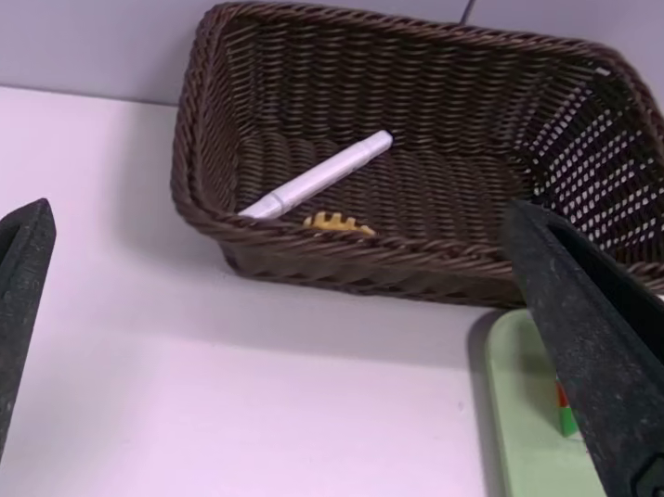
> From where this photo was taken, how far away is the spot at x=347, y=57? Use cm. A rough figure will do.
I'd estimate 44 centimeters.
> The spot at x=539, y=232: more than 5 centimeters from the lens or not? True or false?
true
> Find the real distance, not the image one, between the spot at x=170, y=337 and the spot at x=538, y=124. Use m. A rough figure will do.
I'd say 0.32 meters.
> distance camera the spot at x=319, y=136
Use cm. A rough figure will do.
It's roughly 48 centimeters from the lens.
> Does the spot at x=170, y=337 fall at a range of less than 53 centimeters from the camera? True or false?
true
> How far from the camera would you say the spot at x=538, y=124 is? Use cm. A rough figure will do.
48 centimeters from the camera.
